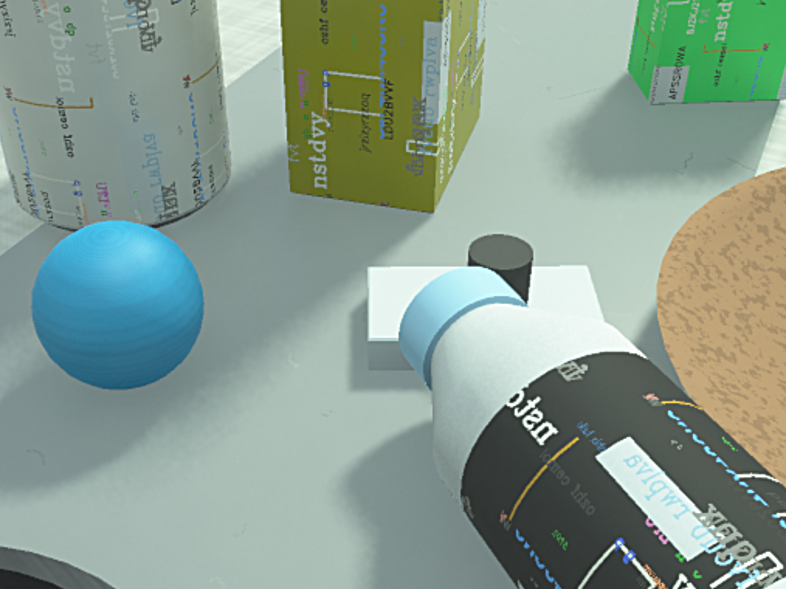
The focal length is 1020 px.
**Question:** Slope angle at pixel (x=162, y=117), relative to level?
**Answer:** About 90 deg

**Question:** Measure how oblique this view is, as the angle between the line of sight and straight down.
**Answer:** About 54 deg

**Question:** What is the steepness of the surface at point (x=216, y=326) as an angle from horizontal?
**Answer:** About 0 deg

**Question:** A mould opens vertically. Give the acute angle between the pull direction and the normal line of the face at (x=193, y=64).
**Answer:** About 90 deg

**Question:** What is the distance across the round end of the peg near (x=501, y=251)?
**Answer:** About 17 mm

